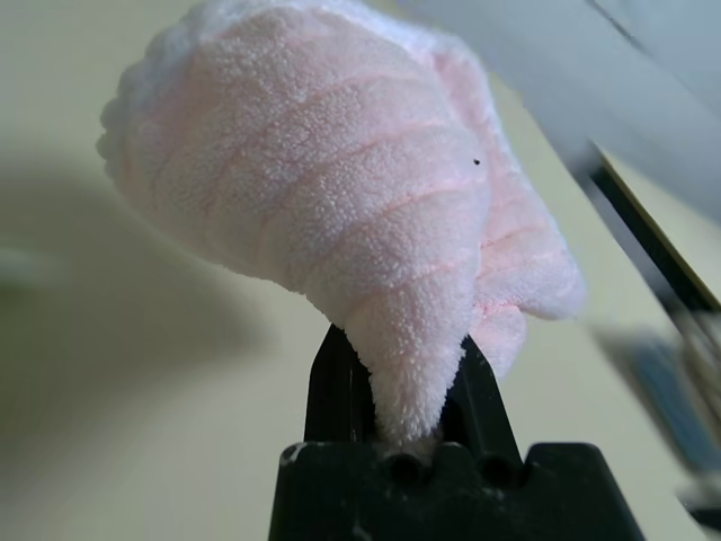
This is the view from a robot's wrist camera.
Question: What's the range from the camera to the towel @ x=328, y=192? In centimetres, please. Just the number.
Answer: 9

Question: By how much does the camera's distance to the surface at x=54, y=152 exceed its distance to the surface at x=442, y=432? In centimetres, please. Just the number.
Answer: 16

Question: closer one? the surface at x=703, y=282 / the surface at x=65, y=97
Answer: surface at x=65, y=97

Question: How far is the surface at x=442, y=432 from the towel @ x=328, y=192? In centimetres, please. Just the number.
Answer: 5

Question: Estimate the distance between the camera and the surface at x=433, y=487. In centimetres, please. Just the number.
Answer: 6

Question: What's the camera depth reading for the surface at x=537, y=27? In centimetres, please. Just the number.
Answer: 131

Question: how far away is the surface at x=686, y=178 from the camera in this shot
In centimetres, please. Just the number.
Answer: 186

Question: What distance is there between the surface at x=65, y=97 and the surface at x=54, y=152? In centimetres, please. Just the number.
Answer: 5

